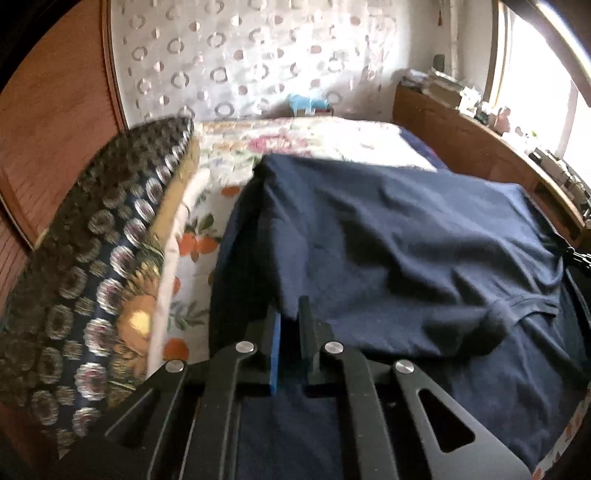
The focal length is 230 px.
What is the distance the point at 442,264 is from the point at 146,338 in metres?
0.215

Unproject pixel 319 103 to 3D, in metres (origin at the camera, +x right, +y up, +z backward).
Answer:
(0.237, 1.132, -1.504)

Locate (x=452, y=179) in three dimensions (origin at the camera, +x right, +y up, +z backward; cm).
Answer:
(23.1, 9.9, -25.2)

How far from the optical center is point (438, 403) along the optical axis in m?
0.046

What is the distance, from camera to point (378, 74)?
4.614 ft

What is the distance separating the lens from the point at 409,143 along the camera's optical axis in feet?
3.304

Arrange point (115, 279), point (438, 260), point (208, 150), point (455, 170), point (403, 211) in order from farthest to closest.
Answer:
point (455, 170) → point (208, 150) → point (403, 211) → point (438, 260) → point (115, 279)

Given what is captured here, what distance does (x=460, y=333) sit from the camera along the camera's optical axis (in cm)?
11.7

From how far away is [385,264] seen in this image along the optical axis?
157mm

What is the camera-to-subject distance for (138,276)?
0.329 ft

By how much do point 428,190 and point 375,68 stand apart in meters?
1.932

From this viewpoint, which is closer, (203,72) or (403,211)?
(403,211)

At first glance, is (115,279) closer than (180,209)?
Yes

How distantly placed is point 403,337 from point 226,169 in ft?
2.482

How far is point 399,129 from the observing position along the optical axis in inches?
45.91

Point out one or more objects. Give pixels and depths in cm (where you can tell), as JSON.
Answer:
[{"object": "floral bedspread", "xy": [332, 140], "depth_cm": 92.0}, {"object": "wooden wardrobe", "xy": [48, 122]}, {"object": "navy blue T-shirt", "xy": [406, 251], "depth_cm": 16.3}, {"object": "dark patterned cushion", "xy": [85, 266]}]

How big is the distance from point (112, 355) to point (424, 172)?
13.67 inches

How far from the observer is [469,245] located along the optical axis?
162 millimetres
